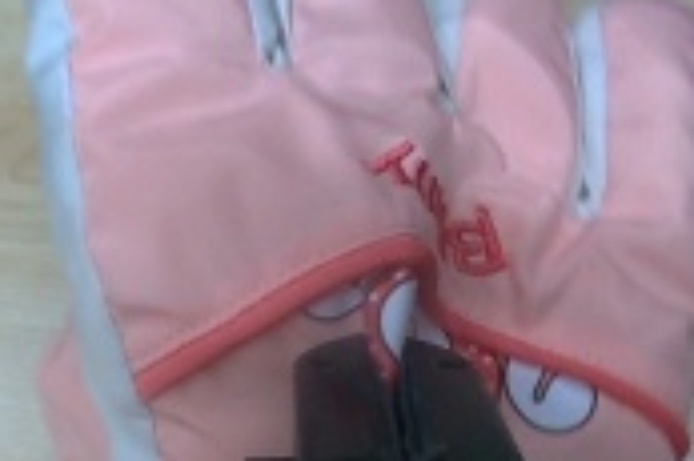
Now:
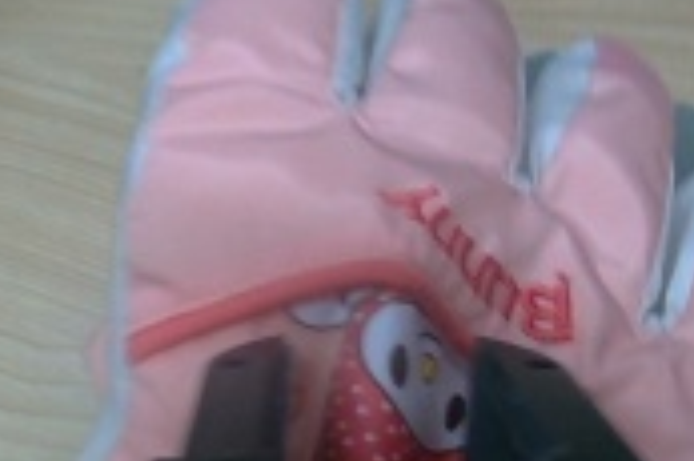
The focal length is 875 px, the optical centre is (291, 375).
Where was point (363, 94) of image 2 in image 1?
moved
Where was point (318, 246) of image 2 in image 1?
moved
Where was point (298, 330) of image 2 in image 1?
moved
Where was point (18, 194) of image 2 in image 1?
out of view
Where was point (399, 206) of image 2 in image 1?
moved
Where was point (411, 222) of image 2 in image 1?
moved
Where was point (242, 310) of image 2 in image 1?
moved
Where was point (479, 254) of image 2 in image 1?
moved
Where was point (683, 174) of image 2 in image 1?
moved
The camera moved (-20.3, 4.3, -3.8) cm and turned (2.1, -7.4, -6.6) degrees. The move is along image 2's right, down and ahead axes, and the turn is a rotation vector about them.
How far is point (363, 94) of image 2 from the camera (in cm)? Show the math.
Match in image 1: it moved, so can't triangulate
Depth ≈ 14.5 cm
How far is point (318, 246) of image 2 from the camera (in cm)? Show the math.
Match in image 1: it moved, so can't triangulate
Depth ≈ 11.6 cm
